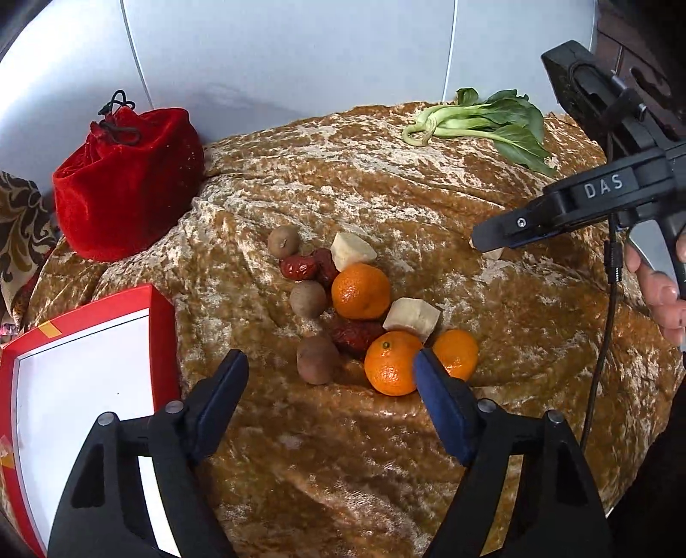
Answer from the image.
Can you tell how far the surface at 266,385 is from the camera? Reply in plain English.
Relative to the camera, the surface at 266,385 sits at a depth of 13.3 cm.

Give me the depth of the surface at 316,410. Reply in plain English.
The surface at 316,410 is at a depth of 12.7 cm.

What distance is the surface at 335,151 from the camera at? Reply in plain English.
The estimated depth of the surface at 335,151 from the camera is 24.1 cm.

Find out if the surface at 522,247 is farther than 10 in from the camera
No

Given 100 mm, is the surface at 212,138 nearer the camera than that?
No

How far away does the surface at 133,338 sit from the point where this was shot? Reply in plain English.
From where the picture was taken, the surface at 133,338 is about 14.3 cm away.

